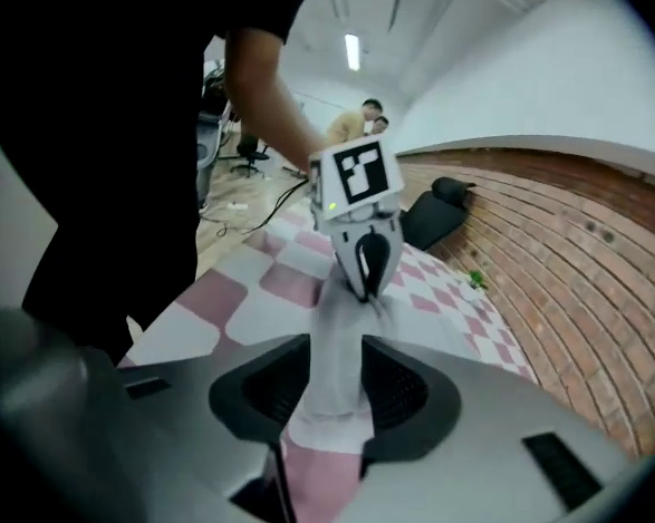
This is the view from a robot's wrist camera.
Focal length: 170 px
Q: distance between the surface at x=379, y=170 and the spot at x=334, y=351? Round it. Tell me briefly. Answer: Straight line: 20 cm.
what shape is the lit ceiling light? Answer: It's a narrow rectangle.
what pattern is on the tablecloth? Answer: pink and white checks
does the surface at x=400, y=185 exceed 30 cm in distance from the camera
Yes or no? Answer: no
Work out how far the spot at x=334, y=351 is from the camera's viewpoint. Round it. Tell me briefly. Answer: Looks like 17 cm.
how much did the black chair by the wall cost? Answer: can't tell from the photo
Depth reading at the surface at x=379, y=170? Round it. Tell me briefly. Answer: Around 14 cm.
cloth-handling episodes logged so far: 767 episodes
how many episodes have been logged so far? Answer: 767 episodes have been logged so far.
